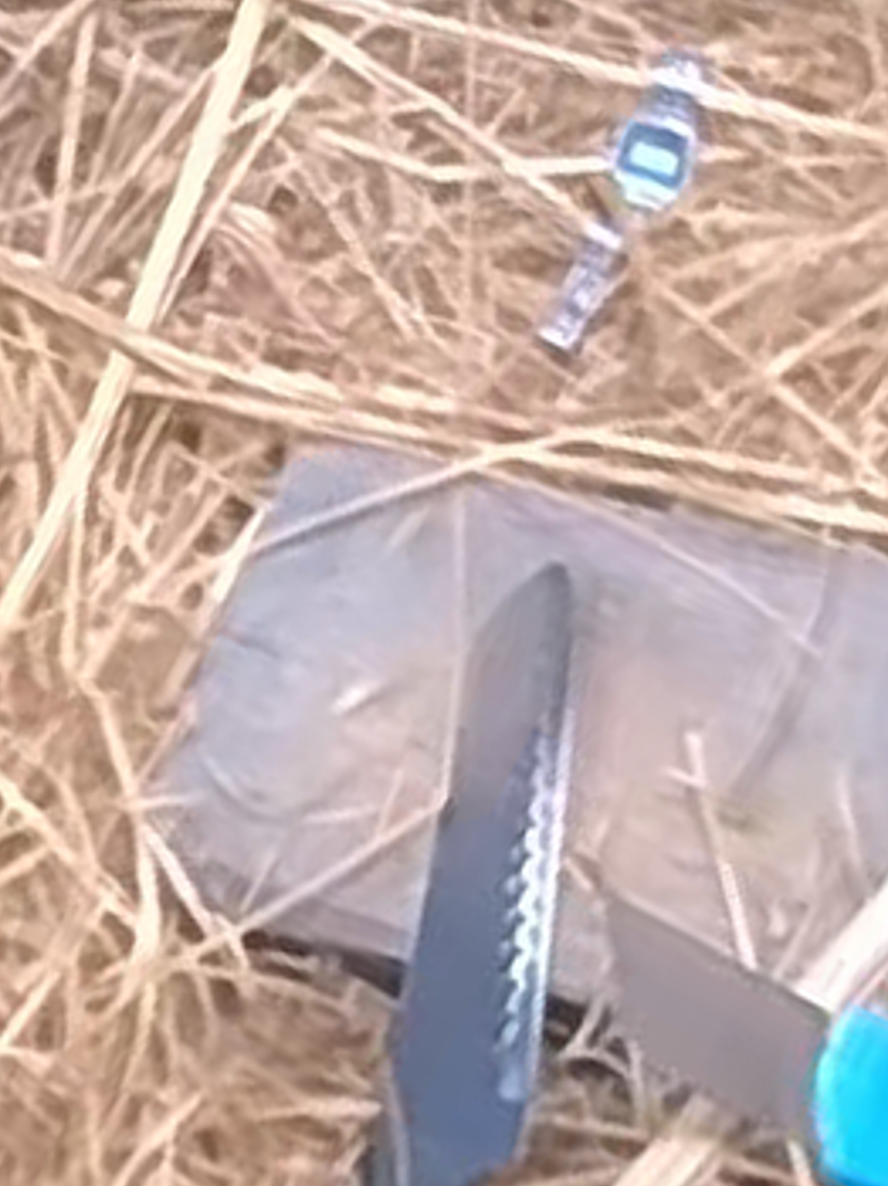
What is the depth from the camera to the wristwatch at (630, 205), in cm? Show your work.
Opposite edges: (695, 55), (571, 357)
Actual size across the line of sight ≈ 13.0 cm
Size in the image = √((695 − 571)² + (357 − 55)²) = 326 px
Focal length ≈ 2460 px
Distance from the camera = focal length × actual size / size in the image = 2460 × 13.0 / 326 = 98.1 cm
